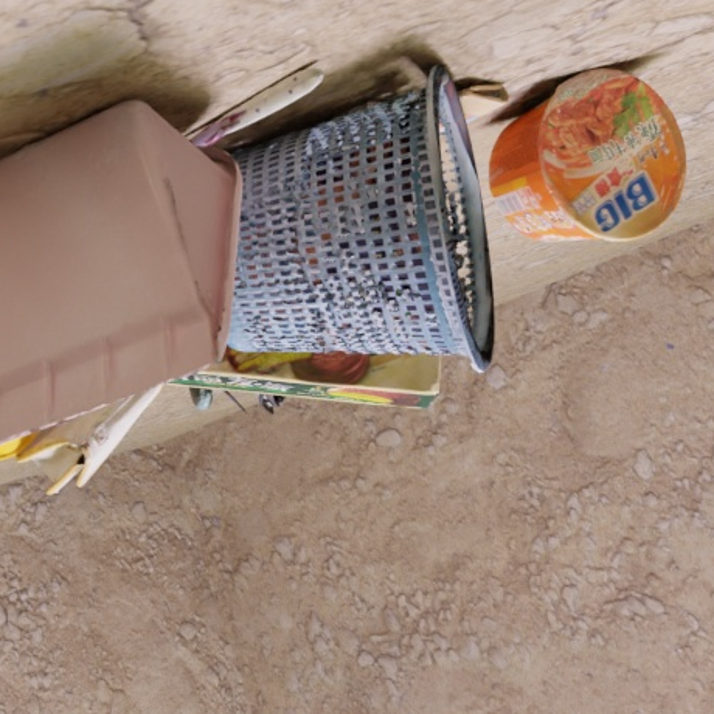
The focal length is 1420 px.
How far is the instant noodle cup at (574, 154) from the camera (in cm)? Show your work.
Edges: (489, 156), (685, 156)
True size ≈ 17.5 cm
Size in pixels = 685 - 489 = 196 px
Distance from the camera = focal length × true size / size in pixels = 1420 × 17.5 / 196 = 126.8 cm
